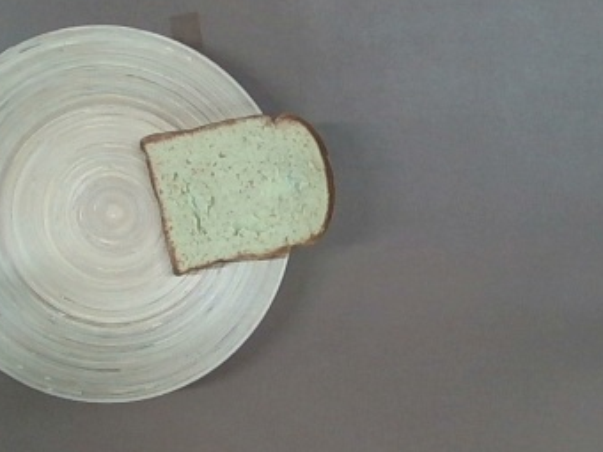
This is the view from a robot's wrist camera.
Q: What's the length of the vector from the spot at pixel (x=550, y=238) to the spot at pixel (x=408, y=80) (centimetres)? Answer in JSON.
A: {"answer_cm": 18.2}
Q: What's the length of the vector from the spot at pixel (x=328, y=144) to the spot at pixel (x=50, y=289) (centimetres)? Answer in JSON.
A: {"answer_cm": 26.3}
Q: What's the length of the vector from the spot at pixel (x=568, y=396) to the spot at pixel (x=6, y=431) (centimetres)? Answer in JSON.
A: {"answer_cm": 49.6}
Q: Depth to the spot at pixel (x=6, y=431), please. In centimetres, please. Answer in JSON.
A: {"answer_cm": 59.2}
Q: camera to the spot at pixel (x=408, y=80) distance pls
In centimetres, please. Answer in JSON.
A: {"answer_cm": 57.6}
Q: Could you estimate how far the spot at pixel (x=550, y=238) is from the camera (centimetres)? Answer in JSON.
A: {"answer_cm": 59.9}
